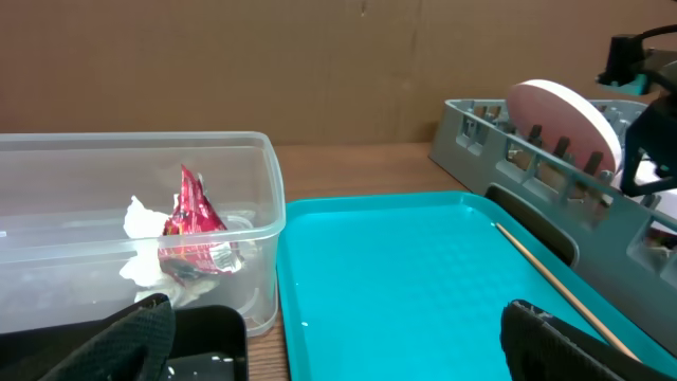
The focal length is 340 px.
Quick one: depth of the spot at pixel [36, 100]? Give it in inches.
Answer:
19.2 inches
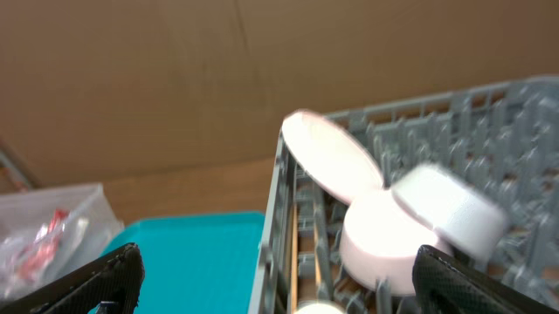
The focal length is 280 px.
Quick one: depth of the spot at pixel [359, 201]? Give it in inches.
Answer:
13.0 inches
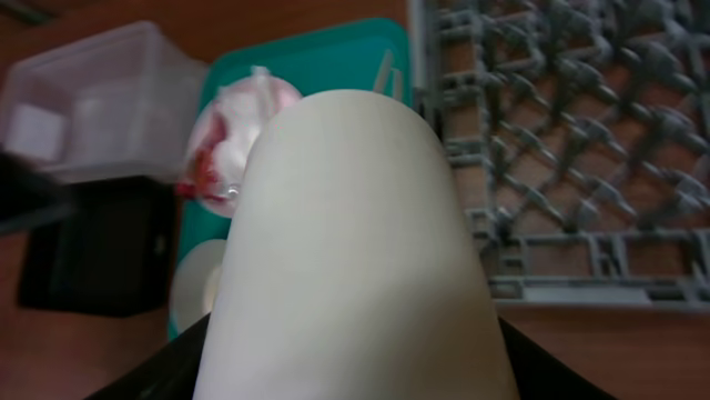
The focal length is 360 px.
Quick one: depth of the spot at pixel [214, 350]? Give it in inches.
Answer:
2.6 inches
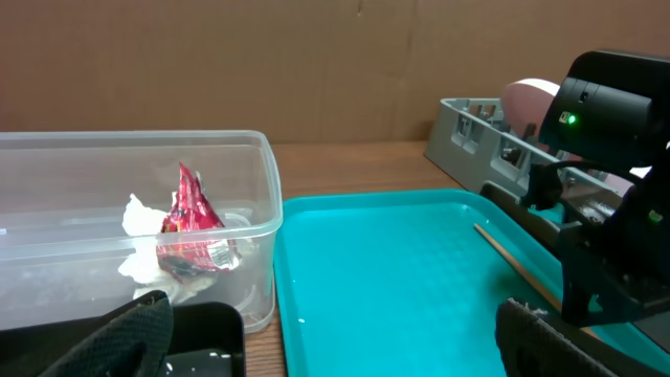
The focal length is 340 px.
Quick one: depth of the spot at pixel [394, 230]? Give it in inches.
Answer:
16.2 inches
